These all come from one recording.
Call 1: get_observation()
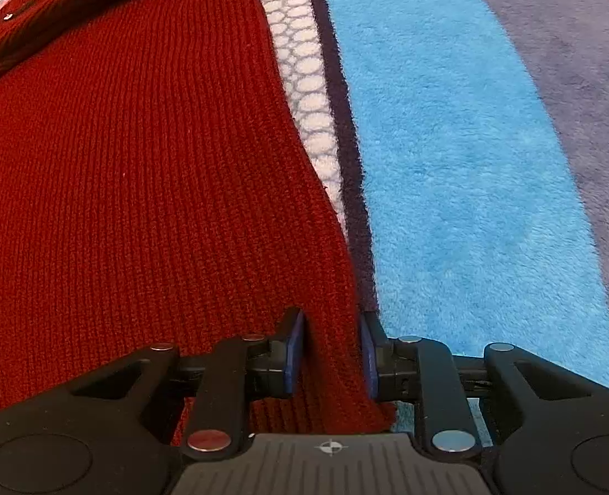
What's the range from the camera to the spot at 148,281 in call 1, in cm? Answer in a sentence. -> Relative to the camera, the spot at 148,281 in call 1 sits at a depth of 16.2 cm.
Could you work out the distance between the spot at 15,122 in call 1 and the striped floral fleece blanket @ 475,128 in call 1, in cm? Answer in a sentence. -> The distance of the spot at 15,122 in call 1 from the striped floral fleece blanket @ 475,128 in call 1 is about 29.5 cm.
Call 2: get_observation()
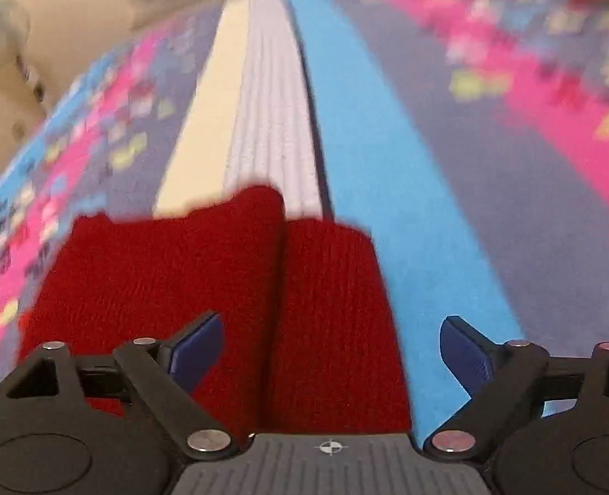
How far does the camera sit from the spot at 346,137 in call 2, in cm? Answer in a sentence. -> In camera coordinates, the spot at 346,137 in call 2 has a depth of 43.4 cm.
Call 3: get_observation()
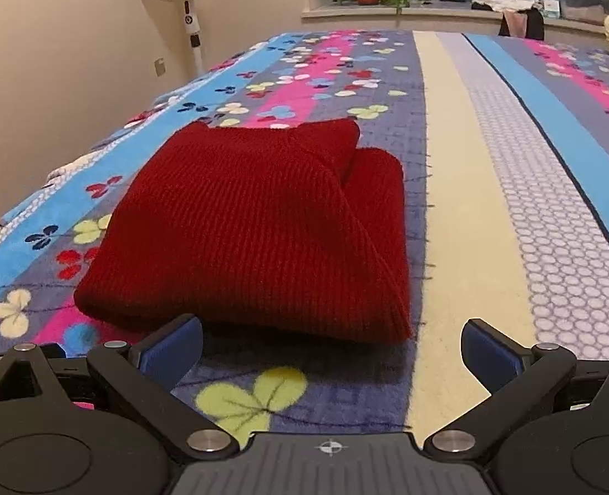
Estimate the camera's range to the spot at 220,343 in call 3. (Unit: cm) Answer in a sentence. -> From the look of it, the spot at 220,343 in call 3 is 30.1 cm from the camera.
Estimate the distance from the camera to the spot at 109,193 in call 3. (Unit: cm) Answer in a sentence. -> From the look of it, the spot at 109,193 in call 3 is 53.0 cm from the camera.
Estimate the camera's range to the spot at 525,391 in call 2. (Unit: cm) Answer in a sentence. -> The camera sees the spot at 525,391 in call 2 at a depth of 6.9 cm.
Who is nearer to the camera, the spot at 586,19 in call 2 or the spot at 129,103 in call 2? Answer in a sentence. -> Out of the spot at 586,19 in call 2 and the spot at 129,103 in call 2, closest to the camera is the spot at 586,19 in call 2.
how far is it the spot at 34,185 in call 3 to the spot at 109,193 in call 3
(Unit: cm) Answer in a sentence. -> The straight-line distance between the spot at 34,185 in call 3 and the spot at 109,193 in call 3 is 111.0 cm.
